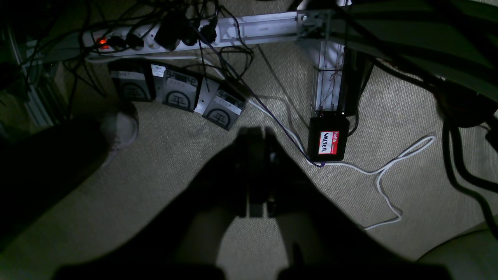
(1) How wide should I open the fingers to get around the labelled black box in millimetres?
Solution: 99 mm
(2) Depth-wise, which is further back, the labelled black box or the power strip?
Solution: the labelled black box
